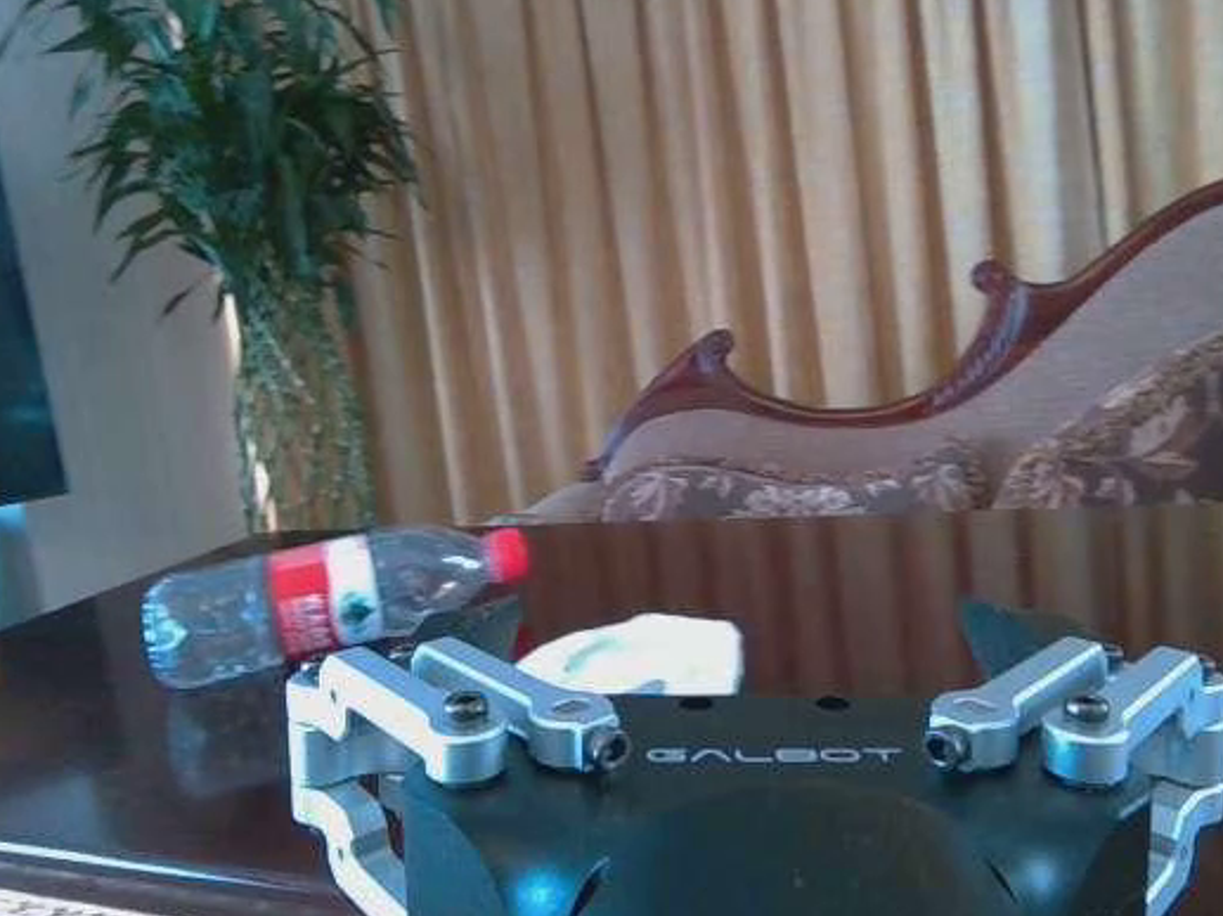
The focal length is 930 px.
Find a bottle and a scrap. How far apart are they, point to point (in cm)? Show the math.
Bottle: pixel (332, 595), depth: about 51.2 cm
Scrap: pixel (632, 654), depth: about 38.4 cm
Difference in the image plane: about 17.6 cm
Depth difference = 51.2 - 38.4 = 12.8 cm
Distance = sqrt(difference in the image plane^2 + depth difference^2) = sqrt(17.6^2 + 12.8^2) = 21.8 cm
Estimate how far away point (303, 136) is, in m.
1.980
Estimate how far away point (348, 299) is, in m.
2.294
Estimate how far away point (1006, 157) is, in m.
2.159
